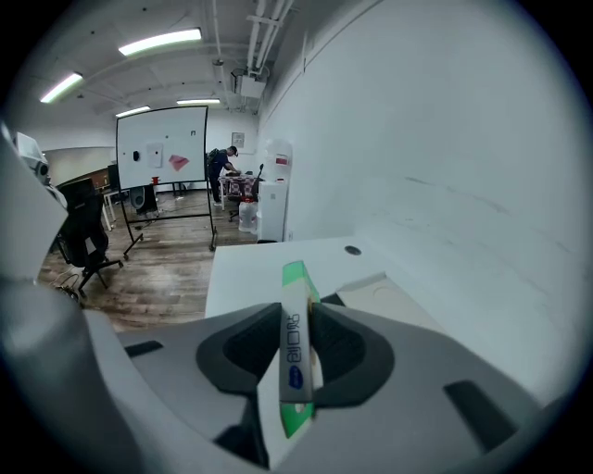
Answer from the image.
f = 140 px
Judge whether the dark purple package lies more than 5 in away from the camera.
This image doesn't seem to have a dark purple package in it.
Point to the small package, then give the depth in inches.
(295,356), 3 in
